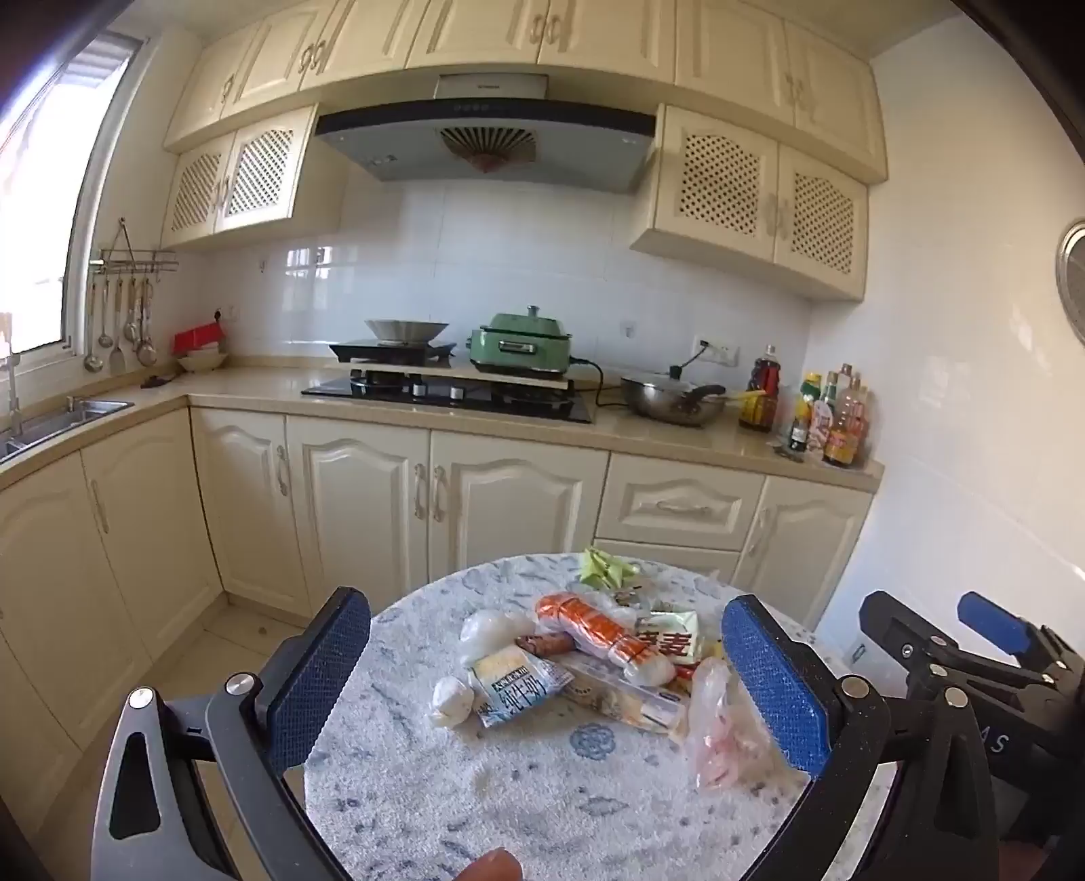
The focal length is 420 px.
[request] Please determine how far apart the stove @ (401, 387) and the green cooker @ (529, 343) are.
[reply] 380mm
[request] I need the length of the green cooker @ (529, 343).
[reply] 239mm
[request] Estimate depth: the green cooker @ (529, 343).
[reply] 933mm
